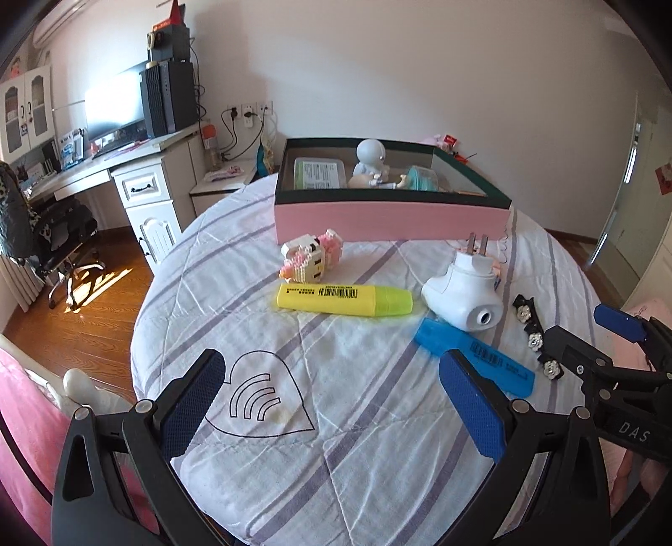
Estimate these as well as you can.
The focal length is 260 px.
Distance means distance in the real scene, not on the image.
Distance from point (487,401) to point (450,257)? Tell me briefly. 20.6 cm
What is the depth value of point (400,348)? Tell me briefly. The depth is 16.8 cm.
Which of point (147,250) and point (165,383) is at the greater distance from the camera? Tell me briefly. Point (147,250), it's more distant.
